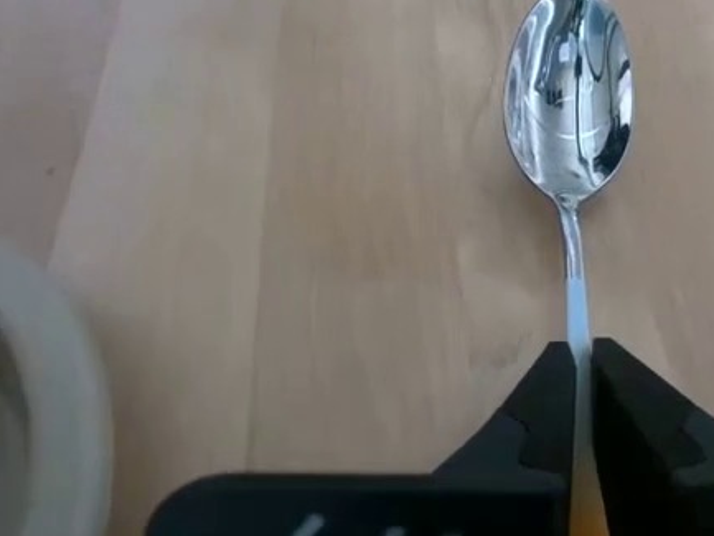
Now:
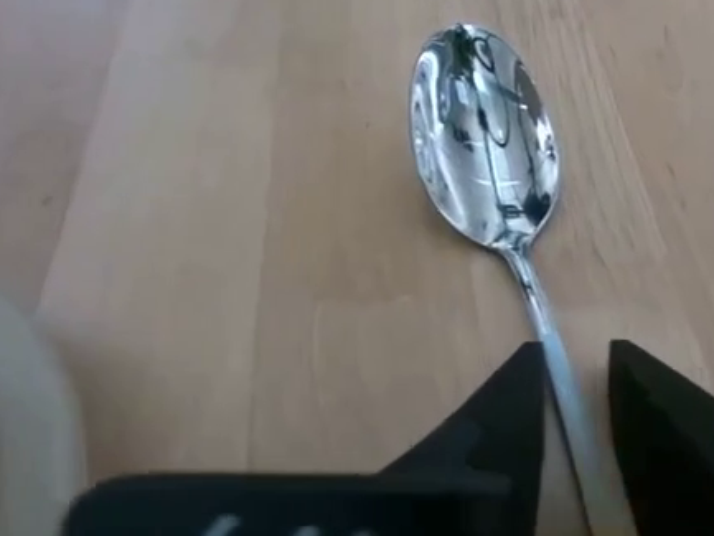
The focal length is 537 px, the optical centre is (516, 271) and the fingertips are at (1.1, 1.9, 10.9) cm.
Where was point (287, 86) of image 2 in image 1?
[287, 69]
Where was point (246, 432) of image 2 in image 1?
[247, 414]
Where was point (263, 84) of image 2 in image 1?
[262, 67]
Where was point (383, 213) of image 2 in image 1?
[380, 196]
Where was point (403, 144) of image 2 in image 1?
[399, 129]
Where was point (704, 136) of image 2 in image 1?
[675, 140]
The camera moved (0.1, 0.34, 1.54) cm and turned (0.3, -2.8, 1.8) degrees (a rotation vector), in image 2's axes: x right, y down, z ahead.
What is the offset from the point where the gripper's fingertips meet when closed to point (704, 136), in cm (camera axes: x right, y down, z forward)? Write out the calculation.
Match in image 1: (675, 140)
Lens distortion: small
Corrected for the turn = (675, 140) rotated by (-0.3, 2.8, -1.8) degrees = (700, 136)
Parallax in x = 700 - 704 = -4 px, too small to triangulate
Depth by eye ≈ 13.4 cm
Right of the camera = (x - centre x) * depth / focal length = (704 - 516) * 13.4 / 537 = 4.7 cm
Down from the camera = (y - centre y) * depth / focal length = (136 - 271) * 13.4 / 537 = -3.4 cm
Offset = (right, down, depth) - fingertips = (4.7, -3.4, 13.4) - (1.1, 1.9, 10.9) = (3.6, -5.3, 2.5) cm
Between the fingers? no
